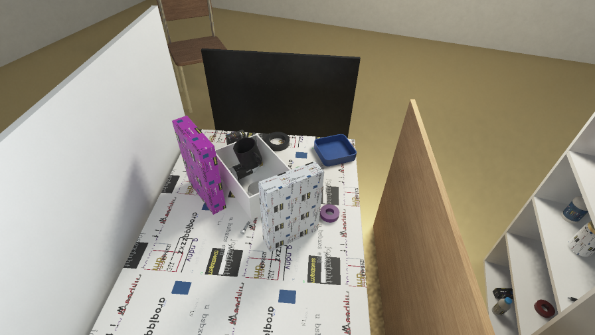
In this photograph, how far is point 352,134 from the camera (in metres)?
2.709

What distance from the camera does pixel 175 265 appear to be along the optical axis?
3.553 ft

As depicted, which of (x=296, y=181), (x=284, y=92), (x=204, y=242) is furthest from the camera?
(x=284, y=92)

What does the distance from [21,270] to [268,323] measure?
0.610m

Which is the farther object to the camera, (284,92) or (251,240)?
(284,92)

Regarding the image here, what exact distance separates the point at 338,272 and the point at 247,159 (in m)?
0.533

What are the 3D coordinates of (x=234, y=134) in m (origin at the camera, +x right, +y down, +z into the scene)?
(-0.278, -0.146, 1.475)

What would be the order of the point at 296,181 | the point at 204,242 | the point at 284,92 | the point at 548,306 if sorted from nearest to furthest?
the point at 296,181 → the point at 204,242 → the point at 548,306 → the point at 284,92

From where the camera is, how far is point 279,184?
0.954 metres

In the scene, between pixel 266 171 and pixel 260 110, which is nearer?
pixel 266 171

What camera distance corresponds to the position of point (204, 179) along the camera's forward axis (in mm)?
1116

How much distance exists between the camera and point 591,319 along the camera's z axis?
3.491 ft

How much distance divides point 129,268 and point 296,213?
1.866 ft

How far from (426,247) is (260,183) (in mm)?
610

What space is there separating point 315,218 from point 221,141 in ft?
2.144

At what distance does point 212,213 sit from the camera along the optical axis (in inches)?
48.52

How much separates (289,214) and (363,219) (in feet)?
3.733

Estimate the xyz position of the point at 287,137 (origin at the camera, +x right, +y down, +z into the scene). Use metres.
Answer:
(-0.048, -0.141, 1.547)

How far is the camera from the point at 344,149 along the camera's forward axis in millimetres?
1523

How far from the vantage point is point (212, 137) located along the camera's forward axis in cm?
157.3

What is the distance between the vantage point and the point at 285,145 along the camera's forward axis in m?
1.510

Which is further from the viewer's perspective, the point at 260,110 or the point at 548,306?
the point at 260,110

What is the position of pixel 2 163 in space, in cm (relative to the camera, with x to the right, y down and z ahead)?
(-58.6, -0.9, 66.0)
